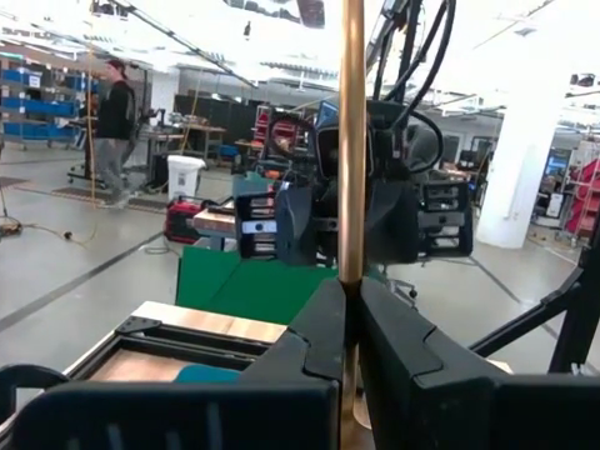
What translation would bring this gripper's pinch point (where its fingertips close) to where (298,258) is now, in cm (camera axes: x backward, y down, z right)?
(-17.9, 0.4, -1.4)

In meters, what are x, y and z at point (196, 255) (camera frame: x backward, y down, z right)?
(-1.724, 0.130, -0.434)

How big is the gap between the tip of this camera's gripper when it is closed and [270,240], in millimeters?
236

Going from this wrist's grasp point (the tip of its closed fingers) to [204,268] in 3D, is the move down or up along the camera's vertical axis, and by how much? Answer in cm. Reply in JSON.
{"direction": "down", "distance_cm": 16.3}

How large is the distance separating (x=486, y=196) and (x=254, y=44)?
3500 mm

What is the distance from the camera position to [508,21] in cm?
444.8

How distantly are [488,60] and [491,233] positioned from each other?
2111 mm

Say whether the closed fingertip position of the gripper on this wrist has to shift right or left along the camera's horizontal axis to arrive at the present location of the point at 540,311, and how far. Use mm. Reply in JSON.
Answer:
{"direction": "right", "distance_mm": 360}

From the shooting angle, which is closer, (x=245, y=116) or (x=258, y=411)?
(x=258, y=411)

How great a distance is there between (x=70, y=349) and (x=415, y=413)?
255.6 cm

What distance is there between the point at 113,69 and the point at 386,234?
19.248 feet

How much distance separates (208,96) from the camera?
5391 millimetres

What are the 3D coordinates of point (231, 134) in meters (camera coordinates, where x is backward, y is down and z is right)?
(-5.449, -1.211, -0.906)

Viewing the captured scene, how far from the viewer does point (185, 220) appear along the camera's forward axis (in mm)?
4086

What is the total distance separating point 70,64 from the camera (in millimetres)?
5254

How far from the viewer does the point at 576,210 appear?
5491mm

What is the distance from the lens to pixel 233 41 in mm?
5111

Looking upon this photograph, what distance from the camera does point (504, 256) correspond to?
503.9 centimetres

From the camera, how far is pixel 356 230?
10.4cm

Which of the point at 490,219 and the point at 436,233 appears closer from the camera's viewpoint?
the point at 436,233

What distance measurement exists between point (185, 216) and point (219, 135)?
5.820ft

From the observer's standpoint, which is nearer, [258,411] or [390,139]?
[258,411]

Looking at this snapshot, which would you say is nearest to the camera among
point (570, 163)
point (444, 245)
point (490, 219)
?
point (444, 245)

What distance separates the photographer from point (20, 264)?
3.138 m

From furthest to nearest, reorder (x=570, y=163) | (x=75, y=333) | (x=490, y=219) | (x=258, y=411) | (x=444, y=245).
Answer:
(x=570, y=163), (x=490, y=219), (x=75, y=333), (x=444, y=245), (x=258, y=411)

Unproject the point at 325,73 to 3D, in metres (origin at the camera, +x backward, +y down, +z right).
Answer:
(-5.134, -1.926, 0.328)

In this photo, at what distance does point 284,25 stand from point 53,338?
4.301 m
